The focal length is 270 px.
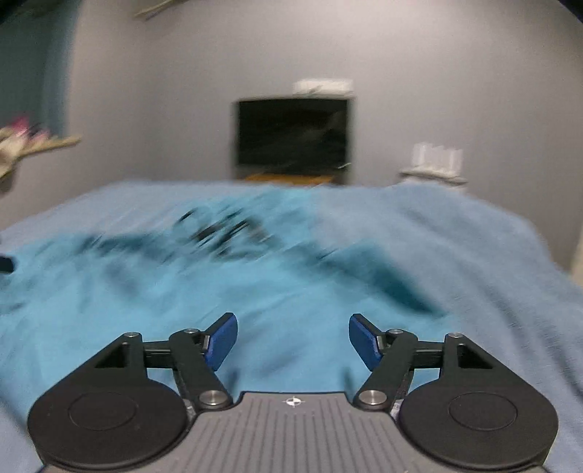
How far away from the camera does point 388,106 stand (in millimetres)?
1588

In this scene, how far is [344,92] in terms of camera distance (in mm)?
1638

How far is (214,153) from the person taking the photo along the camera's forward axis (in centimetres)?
203.4

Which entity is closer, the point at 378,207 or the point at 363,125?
the point at 378,207

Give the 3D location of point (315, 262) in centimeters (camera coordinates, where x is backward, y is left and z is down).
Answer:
(-39.6, -3.3, 1.3)

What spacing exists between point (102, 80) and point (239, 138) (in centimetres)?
142.7

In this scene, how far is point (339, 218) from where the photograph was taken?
58.6 cm

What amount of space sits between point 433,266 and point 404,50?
1823mm

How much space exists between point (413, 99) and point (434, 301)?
1757mm

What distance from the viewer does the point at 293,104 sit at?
160.6cm

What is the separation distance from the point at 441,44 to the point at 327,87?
92.7 cm

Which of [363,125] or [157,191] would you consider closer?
[157,191]

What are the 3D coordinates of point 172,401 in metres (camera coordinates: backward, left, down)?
(-0.055, 0.029, 0.035)

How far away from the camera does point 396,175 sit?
68.91 inches

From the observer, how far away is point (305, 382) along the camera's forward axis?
209mm

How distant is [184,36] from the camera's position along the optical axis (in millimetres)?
1701

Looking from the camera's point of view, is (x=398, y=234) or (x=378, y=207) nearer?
(x=398, y=234)

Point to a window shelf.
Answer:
[33,142]
